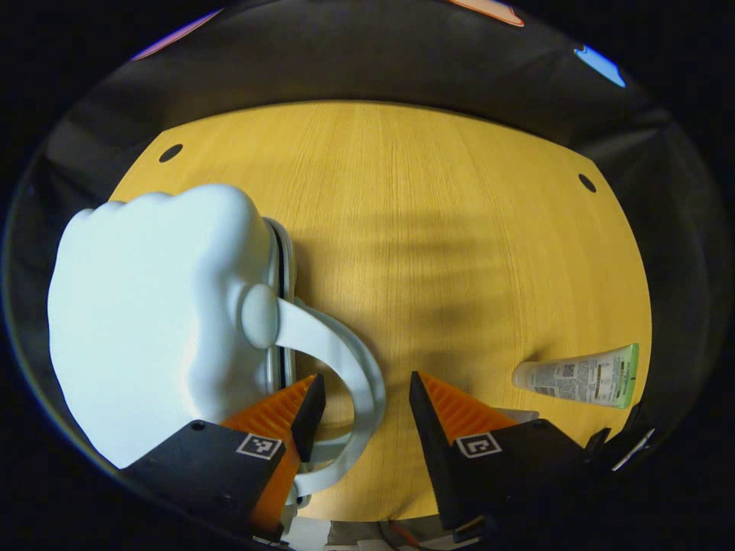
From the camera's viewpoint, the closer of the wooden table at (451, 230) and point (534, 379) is point (534, 379).
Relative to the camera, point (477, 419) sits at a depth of 8.1 cm.
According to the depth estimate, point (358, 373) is 13.4 cm from the camera.
